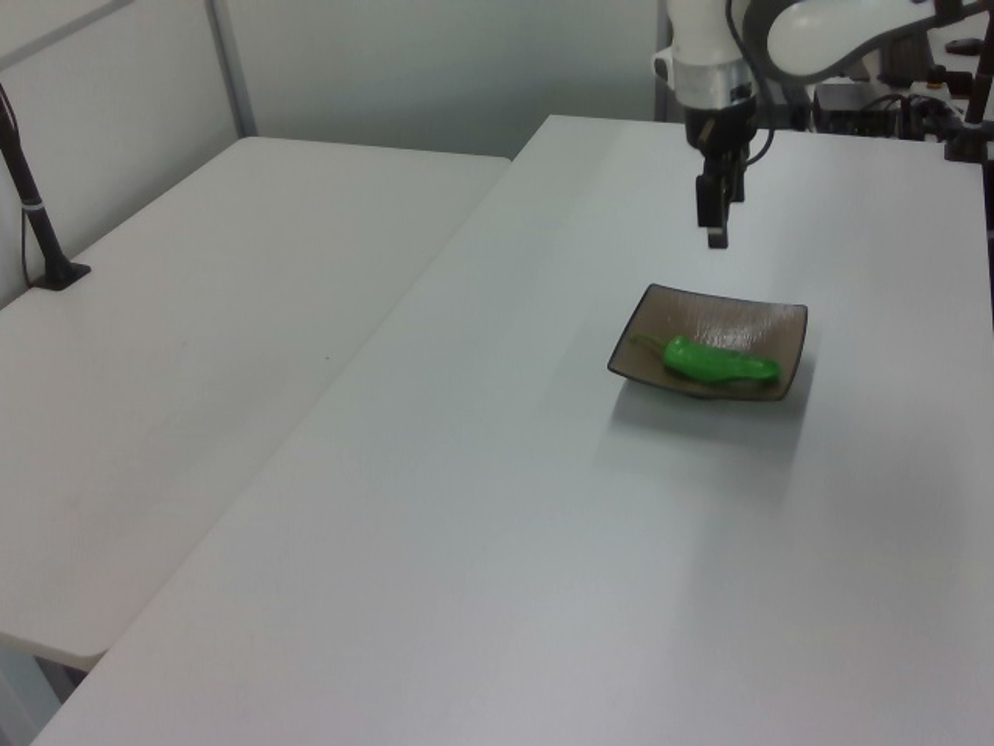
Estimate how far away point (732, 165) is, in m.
1.03
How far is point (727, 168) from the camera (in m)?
1.02
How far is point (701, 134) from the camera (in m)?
1.00
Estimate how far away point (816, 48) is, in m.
0.81
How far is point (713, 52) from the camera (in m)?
0.92
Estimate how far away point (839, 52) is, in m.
0.81
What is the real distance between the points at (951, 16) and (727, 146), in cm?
25.5
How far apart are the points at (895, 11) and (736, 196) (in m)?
0.35
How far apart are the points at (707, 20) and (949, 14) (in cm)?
21.3
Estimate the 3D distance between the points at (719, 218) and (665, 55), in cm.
18.1
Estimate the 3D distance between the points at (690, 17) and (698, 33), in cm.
1.8
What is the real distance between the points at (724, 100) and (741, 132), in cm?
5.0
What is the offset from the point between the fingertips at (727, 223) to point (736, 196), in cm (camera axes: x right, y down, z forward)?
1.6, -3.5, 2.1
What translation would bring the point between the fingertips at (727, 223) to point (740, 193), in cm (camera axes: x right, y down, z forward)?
1.9, -3.8, 1.7
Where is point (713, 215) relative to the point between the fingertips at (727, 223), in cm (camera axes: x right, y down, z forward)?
-3.2, 0.3, -7.0
